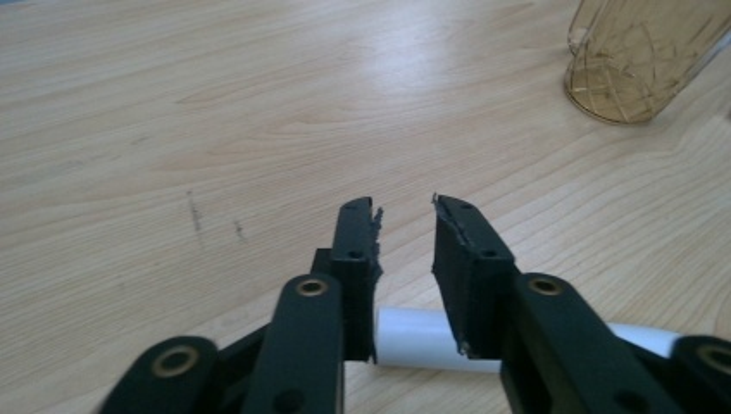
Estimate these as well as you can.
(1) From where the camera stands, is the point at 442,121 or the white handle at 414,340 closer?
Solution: The white handle at 414,340
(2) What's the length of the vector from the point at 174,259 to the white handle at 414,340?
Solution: 13.1cm
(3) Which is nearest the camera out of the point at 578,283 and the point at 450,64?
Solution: The point at 578,283
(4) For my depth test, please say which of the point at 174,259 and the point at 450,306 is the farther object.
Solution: The point at 174,259
